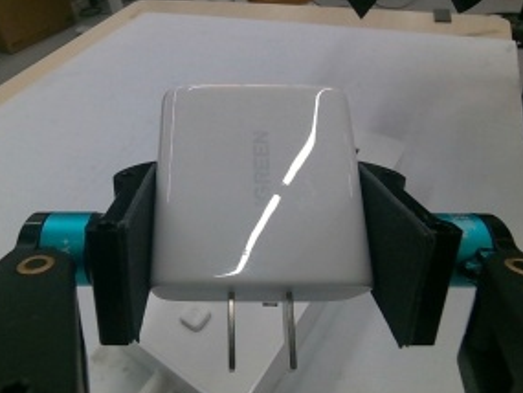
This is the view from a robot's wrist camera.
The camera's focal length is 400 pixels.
is the white charger block near x=259, y=232 thinner than 0.9 in across
(yes/no) No
